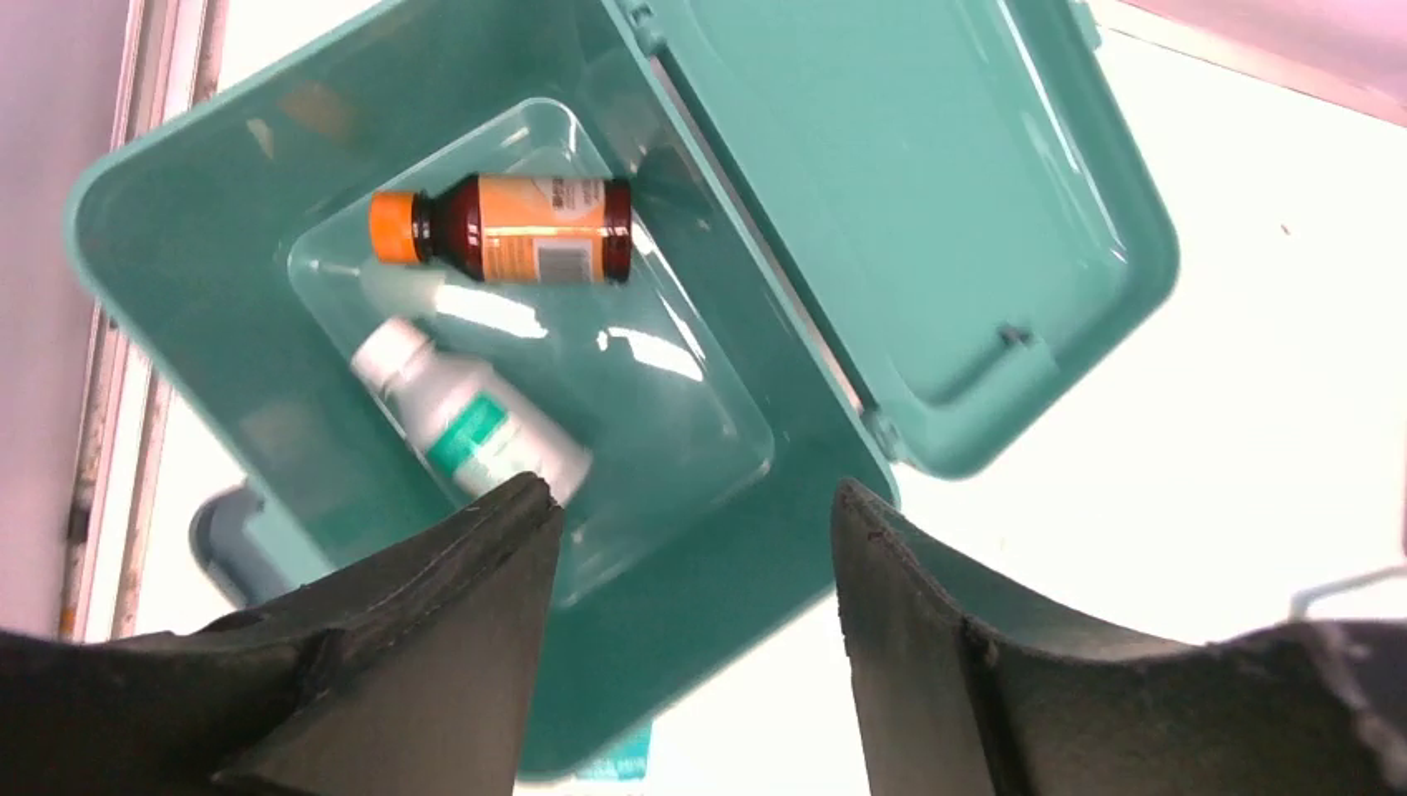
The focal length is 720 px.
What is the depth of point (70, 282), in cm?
29.5
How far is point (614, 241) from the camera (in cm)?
28.2
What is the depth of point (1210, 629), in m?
0.418
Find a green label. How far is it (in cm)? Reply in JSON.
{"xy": [481, 418], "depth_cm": 28.1}
